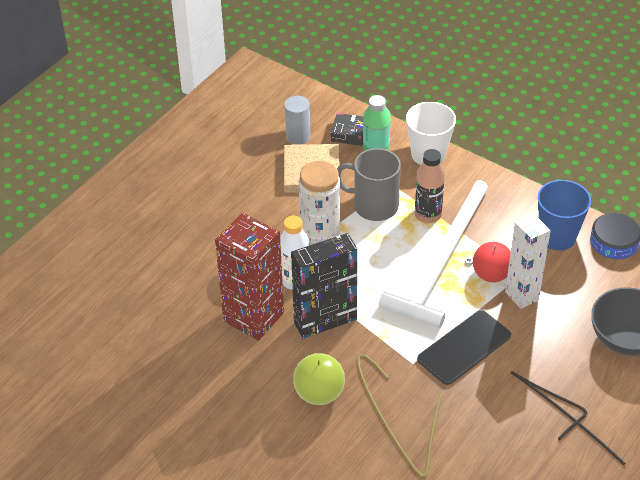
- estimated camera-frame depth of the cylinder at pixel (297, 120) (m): 2.50
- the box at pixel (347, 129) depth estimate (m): 2.54
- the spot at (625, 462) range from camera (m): 2.06
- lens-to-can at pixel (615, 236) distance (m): 2.33
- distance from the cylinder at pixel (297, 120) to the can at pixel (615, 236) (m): 0.62
